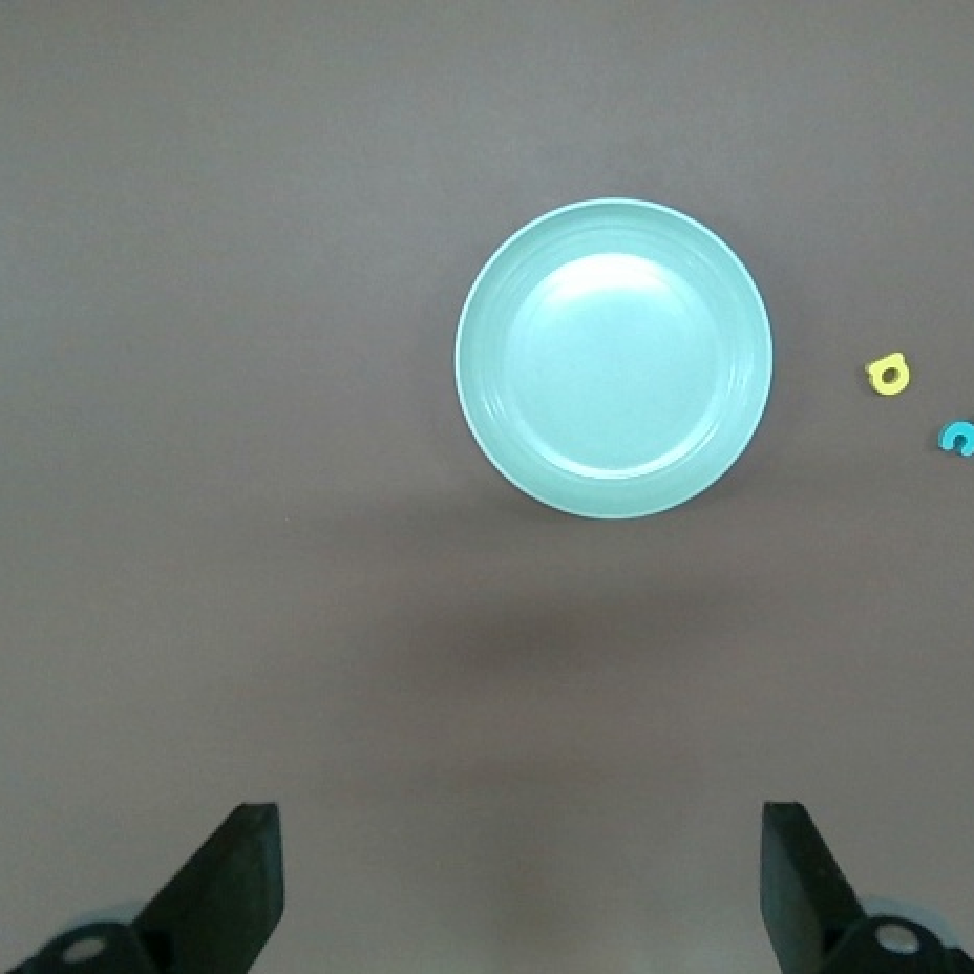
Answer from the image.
For alignment with the pale mint-green plate near <613, 330>, is a left correction of the hand required? (yes/no)
No
Vertically, in the gripper's view, how far is the pale mint-green plate near <613, 330> from the jaws' center line? Round it.
You need 0.15 m up.
How far does the arm still need to advance before the fingertips are even with the pale mint-green plate near <613, 330>? Round it.
Approx. 0.37 m.
